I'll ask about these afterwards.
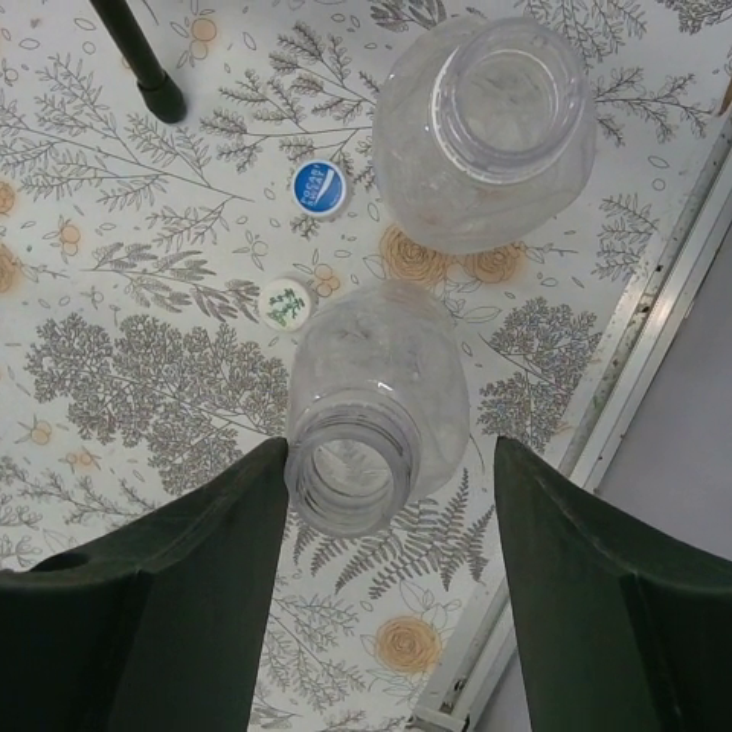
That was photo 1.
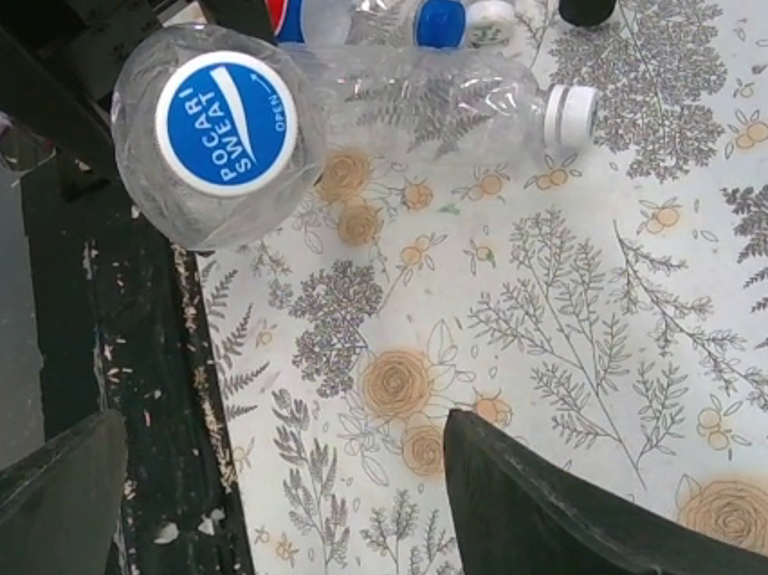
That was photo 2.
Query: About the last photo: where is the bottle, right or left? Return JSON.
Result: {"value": "left"}
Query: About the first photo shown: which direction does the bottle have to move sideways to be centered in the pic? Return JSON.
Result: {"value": "left"}
